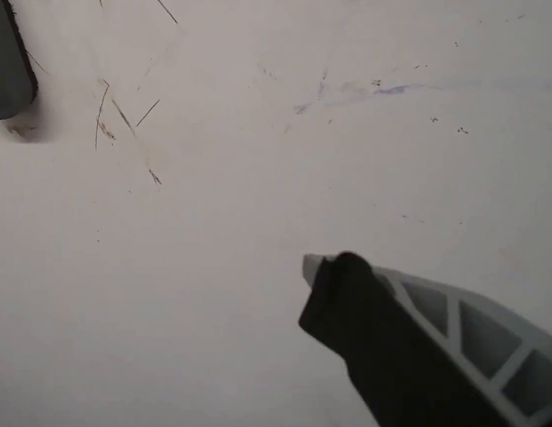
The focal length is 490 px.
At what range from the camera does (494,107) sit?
23.9 cm

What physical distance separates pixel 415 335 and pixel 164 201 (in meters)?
0.264

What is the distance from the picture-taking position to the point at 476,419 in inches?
2.92

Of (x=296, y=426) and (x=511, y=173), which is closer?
(x=511, y=173)

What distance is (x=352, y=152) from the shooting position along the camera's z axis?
272 mm

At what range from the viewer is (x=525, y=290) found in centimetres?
29.0

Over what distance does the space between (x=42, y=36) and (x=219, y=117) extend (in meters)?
0.133

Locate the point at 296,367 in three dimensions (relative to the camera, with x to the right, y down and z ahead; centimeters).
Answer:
(1.7, 11.4, 38.2)

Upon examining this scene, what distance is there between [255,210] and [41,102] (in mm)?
170

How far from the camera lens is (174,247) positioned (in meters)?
0.352

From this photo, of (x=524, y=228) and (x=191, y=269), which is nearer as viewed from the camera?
(x=524, y=228)

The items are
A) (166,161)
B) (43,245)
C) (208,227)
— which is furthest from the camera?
(43,245)

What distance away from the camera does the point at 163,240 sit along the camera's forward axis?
13.85 inches

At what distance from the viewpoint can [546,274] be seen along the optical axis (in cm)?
28.1

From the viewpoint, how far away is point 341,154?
275 millimetres

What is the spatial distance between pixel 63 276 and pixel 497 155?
0.348 meters

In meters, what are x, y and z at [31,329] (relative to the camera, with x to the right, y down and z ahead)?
(-0.251, 0.131, 0.486)

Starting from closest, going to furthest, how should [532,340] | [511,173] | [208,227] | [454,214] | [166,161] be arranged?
[532,340], [511,173], [454,214], [166,161], [208,227]

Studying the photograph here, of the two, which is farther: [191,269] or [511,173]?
[191,269]

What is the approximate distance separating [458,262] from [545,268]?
4.5cm

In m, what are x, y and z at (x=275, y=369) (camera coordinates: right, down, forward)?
(0.002, 0.119, 0.390)

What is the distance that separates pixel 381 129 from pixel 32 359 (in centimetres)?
46.9

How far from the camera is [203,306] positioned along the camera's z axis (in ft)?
1.236
